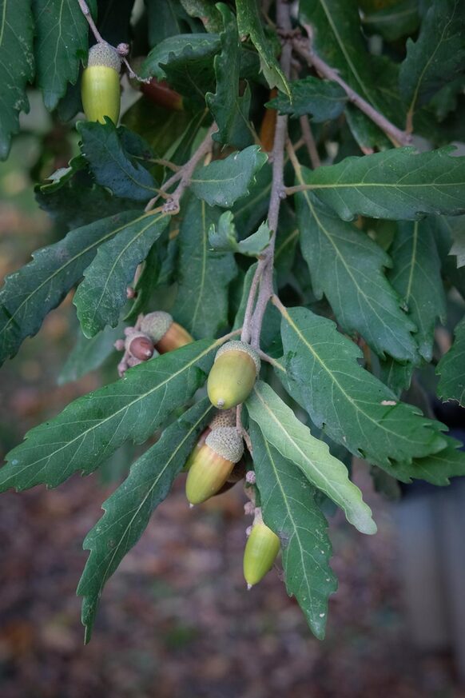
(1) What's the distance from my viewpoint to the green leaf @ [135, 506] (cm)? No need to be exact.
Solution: Maybe 41 centimeters.
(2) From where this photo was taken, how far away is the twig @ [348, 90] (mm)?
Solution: It's about 480 millimeters away.
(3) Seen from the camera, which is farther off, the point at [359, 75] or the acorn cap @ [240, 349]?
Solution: The point at [359, 75] sits farther back.
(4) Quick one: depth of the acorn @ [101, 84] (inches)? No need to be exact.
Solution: I'd estimate 16 inches.
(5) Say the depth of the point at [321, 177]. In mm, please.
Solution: Roughly 443 millimeters.
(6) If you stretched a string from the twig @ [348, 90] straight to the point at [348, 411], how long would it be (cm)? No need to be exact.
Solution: Somewhere around 15 centimeters.
